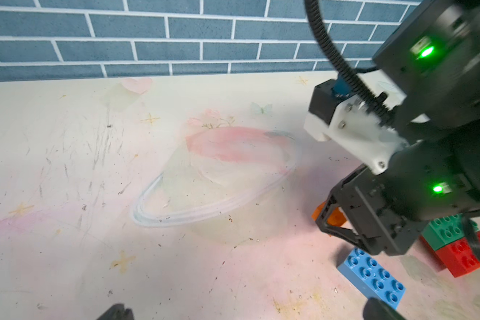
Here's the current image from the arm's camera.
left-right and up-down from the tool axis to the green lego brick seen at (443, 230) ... right by 23.2 centimetres, down by 10.5 centimetres
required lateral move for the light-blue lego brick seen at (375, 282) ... right
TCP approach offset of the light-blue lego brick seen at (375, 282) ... 11.3 centimetres
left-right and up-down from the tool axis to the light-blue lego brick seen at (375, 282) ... right by 13.3 centimetres, down by 12.6 centimetres
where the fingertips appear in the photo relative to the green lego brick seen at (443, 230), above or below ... below
